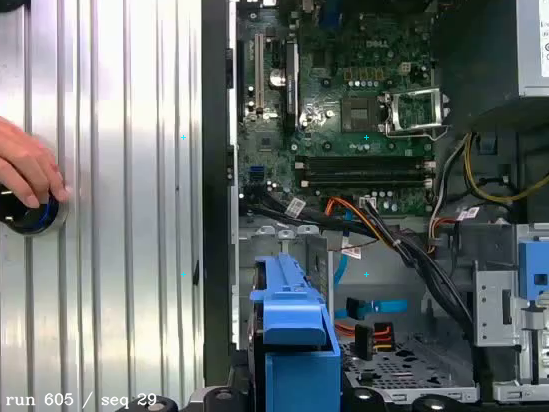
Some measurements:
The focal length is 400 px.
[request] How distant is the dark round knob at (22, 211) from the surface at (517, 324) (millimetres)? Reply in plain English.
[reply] About 489 mm, straight-line.
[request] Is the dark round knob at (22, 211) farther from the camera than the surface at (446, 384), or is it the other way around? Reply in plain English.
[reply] The dark round knob at (22, 211), I'd say.
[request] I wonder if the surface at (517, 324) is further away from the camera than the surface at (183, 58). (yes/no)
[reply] No
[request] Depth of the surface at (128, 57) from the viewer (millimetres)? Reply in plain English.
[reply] Its depth is about 480 mm.
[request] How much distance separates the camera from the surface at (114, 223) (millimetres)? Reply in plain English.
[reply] I'd say 473 mm.
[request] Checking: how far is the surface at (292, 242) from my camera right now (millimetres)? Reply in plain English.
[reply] Maybe 326 mm.
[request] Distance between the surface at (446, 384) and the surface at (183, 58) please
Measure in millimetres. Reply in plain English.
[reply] Looks like 450 mm.
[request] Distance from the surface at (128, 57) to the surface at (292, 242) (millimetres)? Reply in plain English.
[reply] Around 324 mm, point to point.
